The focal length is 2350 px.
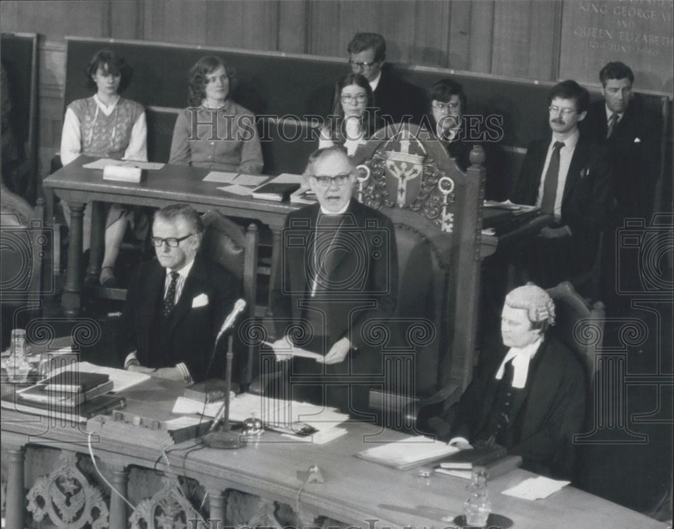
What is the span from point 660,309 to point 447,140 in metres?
1.18

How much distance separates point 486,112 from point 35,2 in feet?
7.26

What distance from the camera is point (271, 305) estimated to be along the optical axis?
30.8 ft

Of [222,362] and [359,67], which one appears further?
[359,67]

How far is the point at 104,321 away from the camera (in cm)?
1010

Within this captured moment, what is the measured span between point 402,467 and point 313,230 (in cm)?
259

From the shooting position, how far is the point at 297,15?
11.0 meters

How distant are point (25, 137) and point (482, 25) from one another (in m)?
2.24

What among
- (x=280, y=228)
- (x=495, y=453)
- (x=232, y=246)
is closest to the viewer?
(x=495, y=453)

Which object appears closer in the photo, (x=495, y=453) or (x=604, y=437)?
(x=495, y=453)

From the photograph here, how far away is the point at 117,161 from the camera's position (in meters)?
10.8

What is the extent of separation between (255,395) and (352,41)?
385cm

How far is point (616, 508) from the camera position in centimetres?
610

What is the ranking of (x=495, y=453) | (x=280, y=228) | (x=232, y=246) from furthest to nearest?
(x=280, y=228) → (x=232, y=246) → (x=495, y=453)

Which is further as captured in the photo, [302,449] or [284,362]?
[284,362]

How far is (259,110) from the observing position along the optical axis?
35.9 ft

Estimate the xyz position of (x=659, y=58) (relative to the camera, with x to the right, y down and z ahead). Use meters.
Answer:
(1.32, -0.84, 9.60)

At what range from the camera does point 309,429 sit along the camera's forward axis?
704cm

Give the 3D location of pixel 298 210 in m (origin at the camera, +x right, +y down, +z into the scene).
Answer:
(-0.15, -0.21, 9.19)

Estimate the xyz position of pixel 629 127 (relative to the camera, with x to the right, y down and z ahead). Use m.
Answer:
(1.25, -0.59, 10.02)

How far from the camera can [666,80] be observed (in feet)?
32.1

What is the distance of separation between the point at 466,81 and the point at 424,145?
2485 millimetres

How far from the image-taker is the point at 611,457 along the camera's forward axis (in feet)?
31.2
